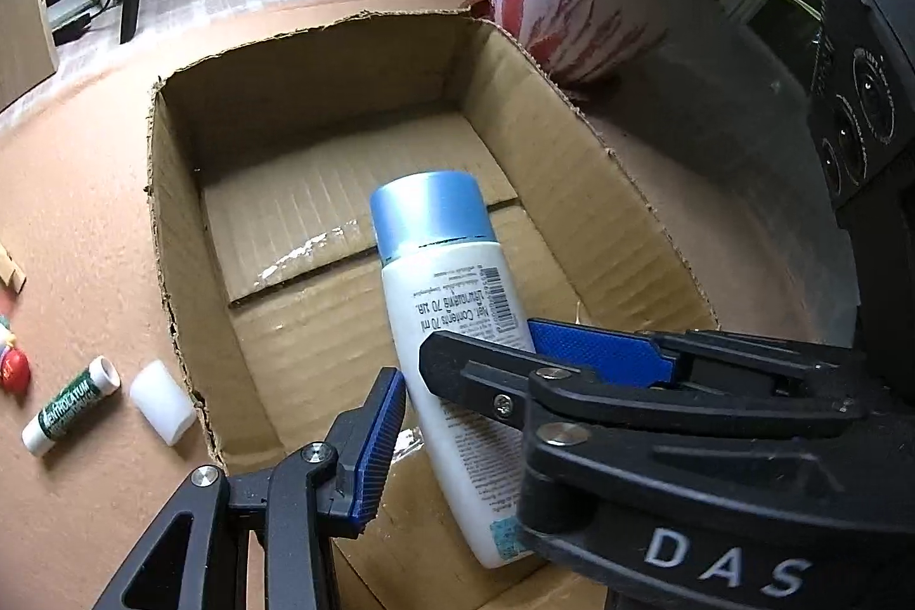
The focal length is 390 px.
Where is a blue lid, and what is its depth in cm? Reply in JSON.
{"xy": [433, 207], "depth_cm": 13.0}
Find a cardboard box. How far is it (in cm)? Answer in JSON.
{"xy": [274, 141], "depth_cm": 17.7}
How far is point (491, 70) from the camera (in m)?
0.192
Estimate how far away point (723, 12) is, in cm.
88.7
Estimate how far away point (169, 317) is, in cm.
8.5
